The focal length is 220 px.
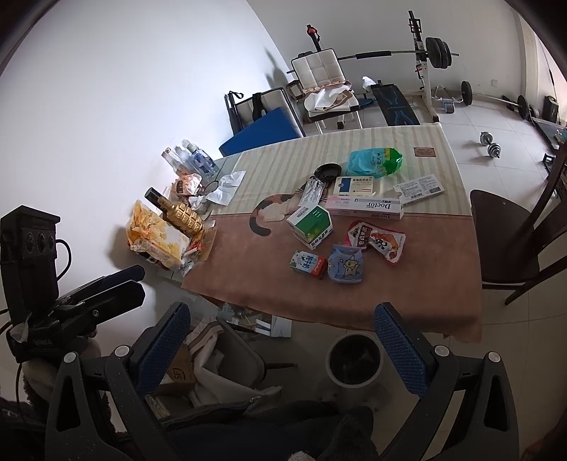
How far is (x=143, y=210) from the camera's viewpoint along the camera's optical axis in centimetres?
66.5

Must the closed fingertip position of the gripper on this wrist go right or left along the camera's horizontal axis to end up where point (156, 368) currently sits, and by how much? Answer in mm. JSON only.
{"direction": "left", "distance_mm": 54}

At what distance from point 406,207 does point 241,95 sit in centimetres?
131.4

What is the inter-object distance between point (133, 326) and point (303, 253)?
84.0 cm

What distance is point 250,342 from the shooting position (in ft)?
4.198

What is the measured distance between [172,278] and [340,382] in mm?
830

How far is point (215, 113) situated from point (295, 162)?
75.8cm

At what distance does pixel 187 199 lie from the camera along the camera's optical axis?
37.04 inches

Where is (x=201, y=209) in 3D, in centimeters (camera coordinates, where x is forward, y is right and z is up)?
(89.7, -33.7, 12.6)

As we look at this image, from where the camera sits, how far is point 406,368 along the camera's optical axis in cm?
7.1

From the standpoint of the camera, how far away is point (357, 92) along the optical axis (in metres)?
1.953

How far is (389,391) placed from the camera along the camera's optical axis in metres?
0.807

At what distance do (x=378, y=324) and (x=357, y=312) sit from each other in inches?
15.68

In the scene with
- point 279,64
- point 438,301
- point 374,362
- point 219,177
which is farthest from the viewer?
point 279,64

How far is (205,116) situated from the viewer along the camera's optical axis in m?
1.101

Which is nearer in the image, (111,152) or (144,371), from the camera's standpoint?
(144,371)

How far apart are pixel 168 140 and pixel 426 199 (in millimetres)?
1116

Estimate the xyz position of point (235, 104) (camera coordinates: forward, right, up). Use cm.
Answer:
(124.5, -29.3, 88.9)

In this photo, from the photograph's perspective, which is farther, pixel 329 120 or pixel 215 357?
pixel 329 120

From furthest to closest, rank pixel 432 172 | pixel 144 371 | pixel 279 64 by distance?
pixel 279 64 > pixel 432 172 > pixel 144 371

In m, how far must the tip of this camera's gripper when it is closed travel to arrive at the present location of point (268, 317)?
1.268

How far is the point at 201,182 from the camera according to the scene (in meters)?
1.019

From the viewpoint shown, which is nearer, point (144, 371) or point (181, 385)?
point (144, 371)

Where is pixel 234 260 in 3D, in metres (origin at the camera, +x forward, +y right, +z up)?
(0.697, -0.145, -0.070)

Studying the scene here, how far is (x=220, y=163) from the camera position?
3.520 feet

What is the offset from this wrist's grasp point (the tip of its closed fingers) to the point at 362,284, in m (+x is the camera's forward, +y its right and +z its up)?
(0.356, 0.194, -0.071)

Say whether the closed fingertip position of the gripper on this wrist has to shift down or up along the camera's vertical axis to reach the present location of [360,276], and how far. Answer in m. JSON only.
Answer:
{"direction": "down", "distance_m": 0.052}
